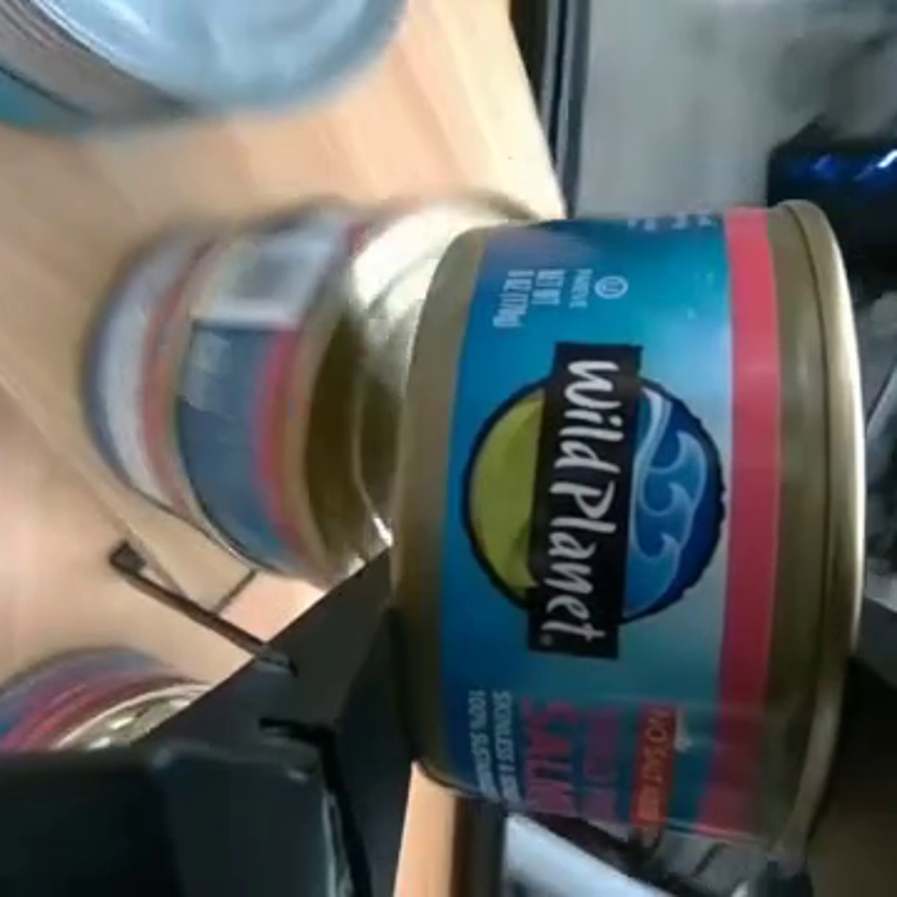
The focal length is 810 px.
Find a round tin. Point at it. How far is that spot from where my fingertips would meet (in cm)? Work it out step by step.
Where the fingertips would meet: pixel (579, 586), depth ≈ 10.9 cm
Round tin: pixel (626, 544), depth ≈ 8.0 cm
Forward = object depth - fingertip depth = 8.0 - 10.9 = -2.9 cm
Right of the fingertips ≈ 0.2 cm
Down from the fingertips ≈ -0.9 cm
Distance = sqrt(forward^2 + right^2 + down^2) = sqrt((-2.9)^2 + 0.2^2 + (-0.9)^2) = 3.0 cm
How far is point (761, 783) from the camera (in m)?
0.085
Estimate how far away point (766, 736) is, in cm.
8.2
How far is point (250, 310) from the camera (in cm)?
14.3
